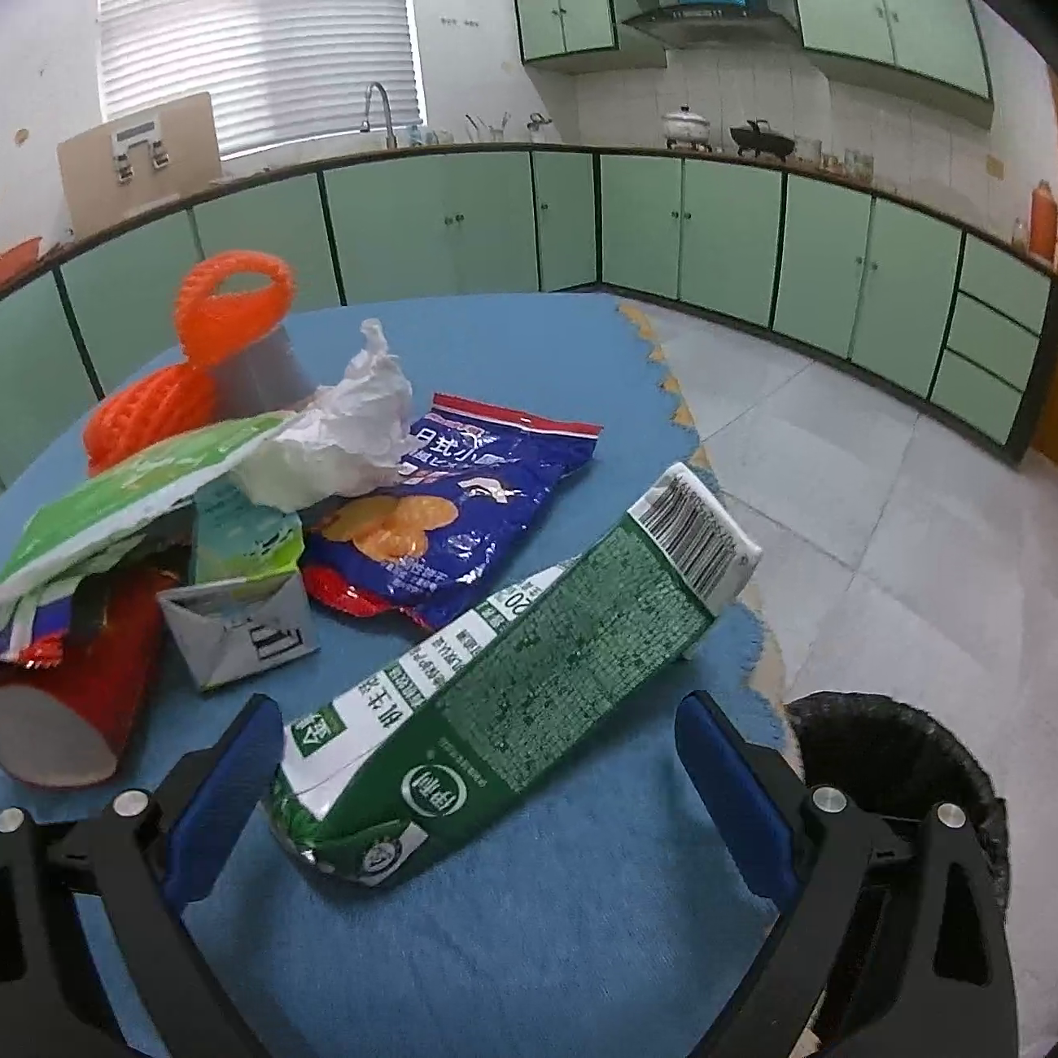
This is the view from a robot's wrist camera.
### Imagine someone sliding the blue scalloped cloth located at (x=598, y=924) over to the trash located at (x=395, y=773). Right or left, in the image?
Left

### Is the measured width of the trash below 0.03 metres?
No

